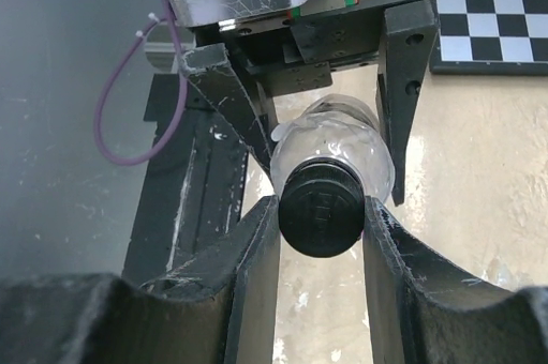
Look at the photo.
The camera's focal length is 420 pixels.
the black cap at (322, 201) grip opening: 1 inch.
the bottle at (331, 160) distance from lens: 6 inches.
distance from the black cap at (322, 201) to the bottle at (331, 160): 1 inch.
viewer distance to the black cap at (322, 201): 6 inches.
